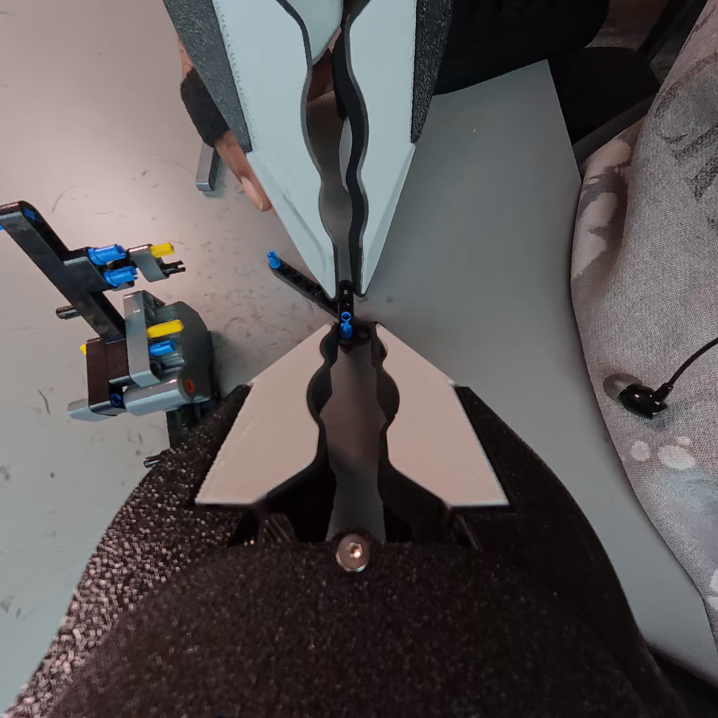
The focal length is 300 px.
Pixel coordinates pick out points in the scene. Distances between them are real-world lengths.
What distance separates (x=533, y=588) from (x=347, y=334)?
0.370ft

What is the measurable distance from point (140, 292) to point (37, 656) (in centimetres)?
15.8

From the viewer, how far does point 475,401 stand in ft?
0.296

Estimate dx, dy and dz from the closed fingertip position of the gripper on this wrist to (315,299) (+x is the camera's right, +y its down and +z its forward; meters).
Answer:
(-0.024, -0.017, 0.008)

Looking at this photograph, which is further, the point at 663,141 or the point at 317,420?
the point at 663,141

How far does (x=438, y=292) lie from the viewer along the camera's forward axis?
0.548 feet

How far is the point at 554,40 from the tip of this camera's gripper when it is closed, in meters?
0.242

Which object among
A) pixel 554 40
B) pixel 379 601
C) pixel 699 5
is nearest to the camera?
pixel 379 601

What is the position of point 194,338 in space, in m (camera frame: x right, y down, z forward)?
(-0.078, -0.010, 0.143)

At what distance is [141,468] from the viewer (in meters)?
0.145

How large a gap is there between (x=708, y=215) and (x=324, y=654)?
7.19 inches

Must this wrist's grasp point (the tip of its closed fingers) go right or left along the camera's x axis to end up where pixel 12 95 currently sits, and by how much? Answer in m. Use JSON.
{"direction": "left", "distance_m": 0.239}

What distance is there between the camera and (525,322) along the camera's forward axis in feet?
0.530

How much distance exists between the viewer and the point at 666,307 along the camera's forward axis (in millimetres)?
121

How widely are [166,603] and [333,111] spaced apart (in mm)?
255

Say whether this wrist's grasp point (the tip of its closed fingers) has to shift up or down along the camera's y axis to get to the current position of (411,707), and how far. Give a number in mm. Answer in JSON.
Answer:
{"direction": "down", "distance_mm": 57}

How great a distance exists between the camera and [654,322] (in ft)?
0.405

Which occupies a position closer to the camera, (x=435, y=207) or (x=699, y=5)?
(x=435, y=207)

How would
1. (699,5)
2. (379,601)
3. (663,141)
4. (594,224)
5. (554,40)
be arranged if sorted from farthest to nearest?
1. (699,5)
2. (554,40)
3. (594,224)
4. (663,141)
5. (379,601)

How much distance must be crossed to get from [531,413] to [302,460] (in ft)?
0.412

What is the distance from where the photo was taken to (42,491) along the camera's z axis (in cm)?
14.3

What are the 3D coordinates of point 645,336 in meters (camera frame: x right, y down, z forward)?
(0.119, -0.009, 0.125)

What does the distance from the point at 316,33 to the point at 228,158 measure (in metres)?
0.058

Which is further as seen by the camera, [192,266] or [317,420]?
[192,266]

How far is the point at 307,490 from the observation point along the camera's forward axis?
0.069 m

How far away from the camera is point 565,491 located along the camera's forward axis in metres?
0.066

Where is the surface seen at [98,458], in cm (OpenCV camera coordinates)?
(-12.7, 4.8, 14.7)
